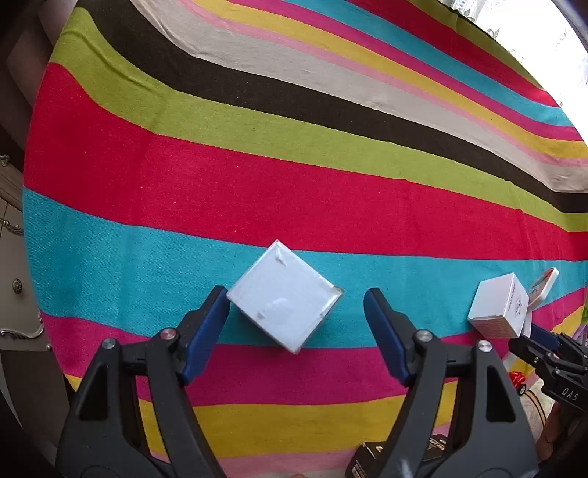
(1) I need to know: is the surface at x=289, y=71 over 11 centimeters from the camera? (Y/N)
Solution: Y.
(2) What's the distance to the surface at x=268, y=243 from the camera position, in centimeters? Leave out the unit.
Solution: 13.9
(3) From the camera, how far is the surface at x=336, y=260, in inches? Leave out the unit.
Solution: 5.6
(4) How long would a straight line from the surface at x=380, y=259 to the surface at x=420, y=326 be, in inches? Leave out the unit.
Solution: 2.3
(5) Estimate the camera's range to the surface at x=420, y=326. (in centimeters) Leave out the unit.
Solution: 13.2
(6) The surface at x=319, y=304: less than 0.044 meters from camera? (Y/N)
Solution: N.
